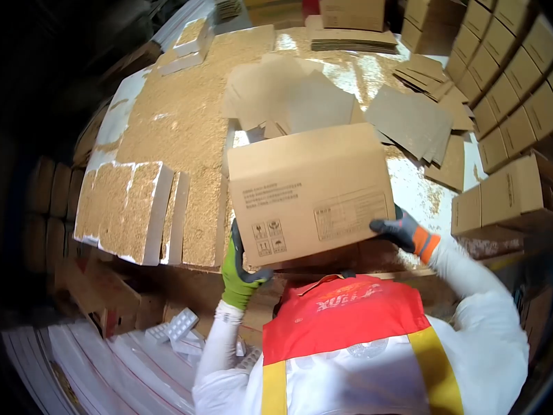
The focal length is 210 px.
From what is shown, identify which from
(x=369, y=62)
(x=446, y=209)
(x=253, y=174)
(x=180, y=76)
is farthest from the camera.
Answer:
(x=180, y=76)

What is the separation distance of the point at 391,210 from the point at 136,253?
0.62 meters

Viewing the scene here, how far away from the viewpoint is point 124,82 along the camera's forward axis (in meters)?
1.14

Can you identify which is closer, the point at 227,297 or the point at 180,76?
the point at 227,297

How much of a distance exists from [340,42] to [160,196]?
1.02m

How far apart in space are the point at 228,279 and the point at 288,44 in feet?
3.66

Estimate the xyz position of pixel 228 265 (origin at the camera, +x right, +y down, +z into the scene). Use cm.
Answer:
(-9.2, 11.1, 39.0)

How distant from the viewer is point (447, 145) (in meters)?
0.57

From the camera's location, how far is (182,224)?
0.63 metres

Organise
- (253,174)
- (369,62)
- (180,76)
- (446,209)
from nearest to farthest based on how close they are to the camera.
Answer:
(253,174), (446,209), (369,62), (180,76)

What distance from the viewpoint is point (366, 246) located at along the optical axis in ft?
1.86

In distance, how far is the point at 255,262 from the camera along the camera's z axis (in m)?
0.39

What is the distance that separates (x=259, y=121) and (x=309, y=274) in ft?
1.67

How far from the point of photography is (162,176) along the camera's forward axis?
1.797 feet

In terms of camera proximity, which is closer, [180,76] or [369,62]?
[369,62]

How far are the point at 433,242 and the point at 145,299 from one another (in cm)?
168.0

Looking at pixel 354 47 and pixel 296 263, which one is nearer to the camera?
pixel 296 263

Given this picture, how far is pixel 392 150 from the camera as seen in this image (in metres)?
0.64

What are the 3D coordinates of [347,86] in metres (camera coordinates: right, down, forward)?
(0.289, -0.498, 0.735)

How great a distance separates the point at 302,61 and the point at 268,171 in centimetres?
54.9

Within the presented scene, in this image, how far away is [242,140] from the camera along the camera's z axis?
2.475 ft

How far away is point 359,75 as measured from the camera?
29.29 inches

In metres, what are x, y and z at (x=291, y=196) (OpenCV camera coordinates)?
(0.026, -0.018, 0.370)
